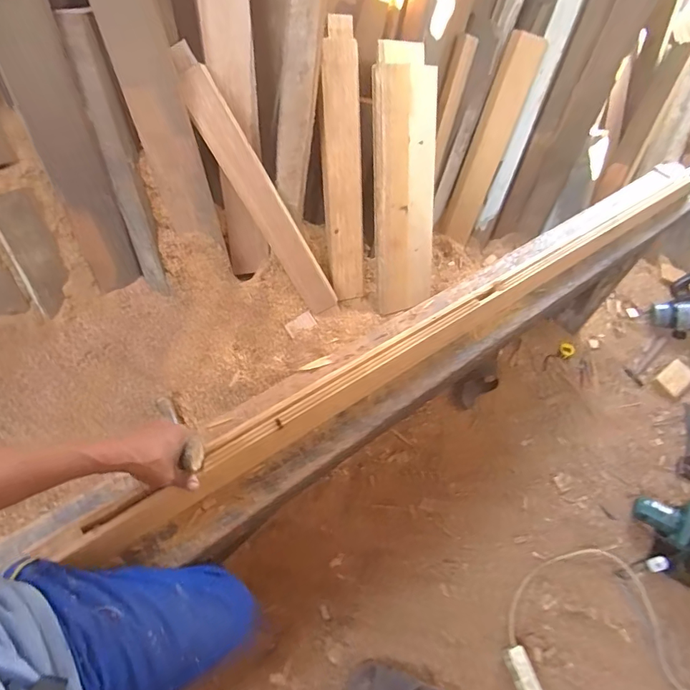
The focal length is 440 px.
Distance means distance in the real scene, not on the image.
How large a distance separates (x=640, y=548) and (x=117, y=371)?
1.62 m

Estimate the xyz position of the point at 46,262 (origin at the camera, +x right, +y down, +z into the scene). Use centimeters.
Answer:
(-70.9, -19.6, 104.9)

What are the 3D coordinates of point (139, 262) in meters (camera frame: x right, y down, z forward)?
(-0.530, -0.213, 1.139)

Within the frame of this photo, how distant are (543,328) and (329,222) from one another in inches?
40.59

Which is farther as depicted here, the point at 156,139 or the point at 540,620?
the point at 540,620

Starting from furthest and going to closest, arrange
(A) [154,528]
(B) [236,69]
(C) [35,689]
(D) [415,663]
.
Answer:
1. (D) [415,663]
2. (B) [236,69]
3. (A) [154,528]
4. (C) [35,689]

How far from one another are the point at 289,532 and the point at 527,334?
116.2cm

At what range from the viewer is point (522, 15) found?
1391mm

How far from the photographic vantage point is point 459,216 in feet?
5.69

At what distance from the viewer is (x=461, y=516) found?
4.549 feet

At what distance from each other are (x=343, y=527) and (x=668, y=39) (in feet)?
7.00

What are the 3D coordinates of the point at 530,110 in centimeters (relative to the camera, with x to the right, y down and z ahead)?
(63.8, -80.5, 151.8)

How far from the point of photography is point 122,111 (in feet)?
3.14

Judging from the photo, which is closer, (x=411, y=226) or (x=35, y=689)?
(x=35, y=689)

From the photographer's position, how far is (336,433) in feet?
2.62

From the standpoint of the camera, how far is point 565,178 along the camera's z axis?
5.835 ft

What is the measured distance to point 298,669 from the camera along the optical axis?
3.710 ft

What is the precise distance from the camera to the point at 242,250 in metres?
1.29

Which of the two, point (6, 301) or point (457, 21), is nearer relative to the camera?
point (6, 301)

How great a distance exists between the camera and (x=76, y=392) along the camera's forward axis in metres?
1.17

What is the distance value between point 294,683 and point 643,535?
3.656 feet

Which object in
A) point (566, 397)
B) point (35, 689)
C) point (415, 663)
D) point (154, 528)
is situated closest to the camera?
point (35, 689)

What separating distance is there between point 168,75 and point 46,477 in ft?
2.88
